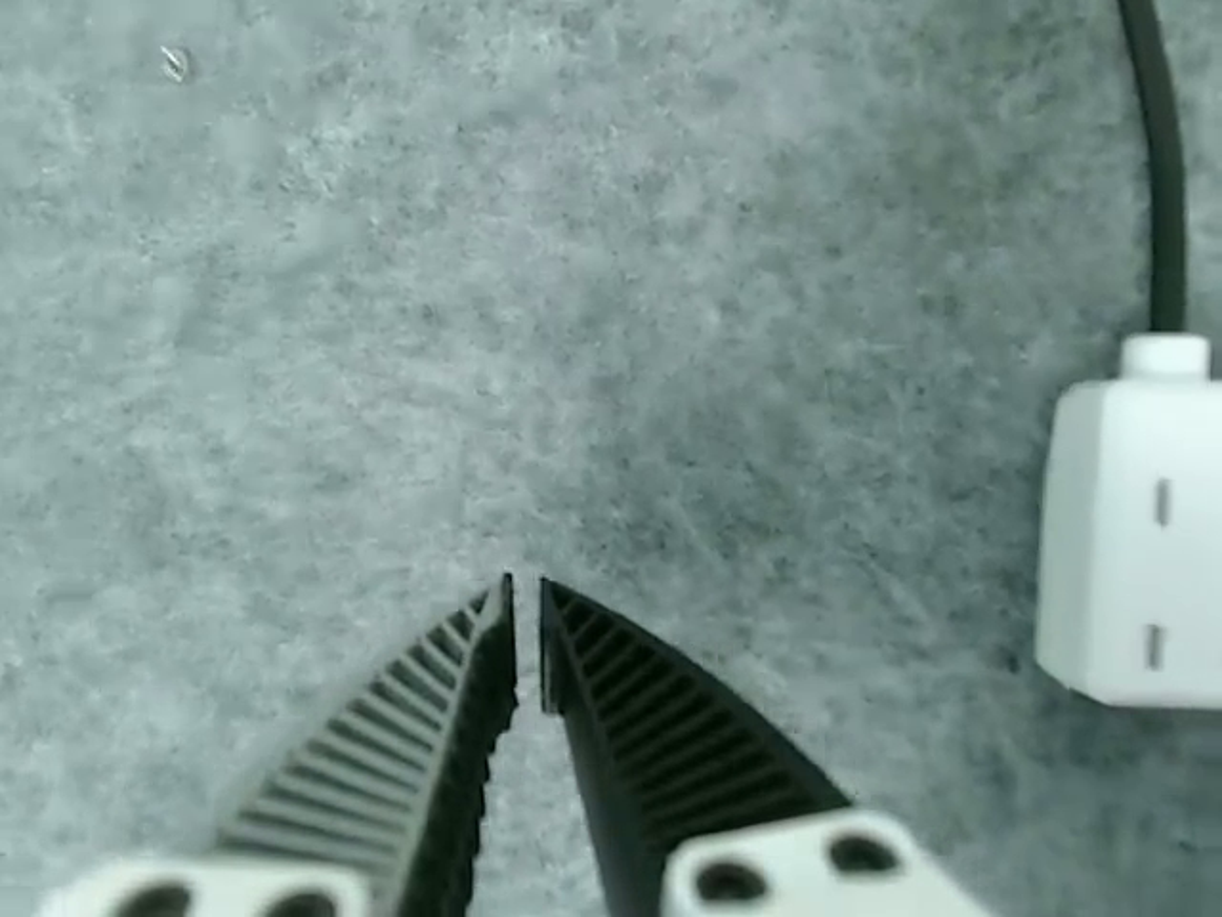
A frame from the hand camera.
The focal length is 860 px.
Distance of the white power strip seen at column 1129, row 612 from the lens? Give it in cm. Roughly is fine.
13 cm.
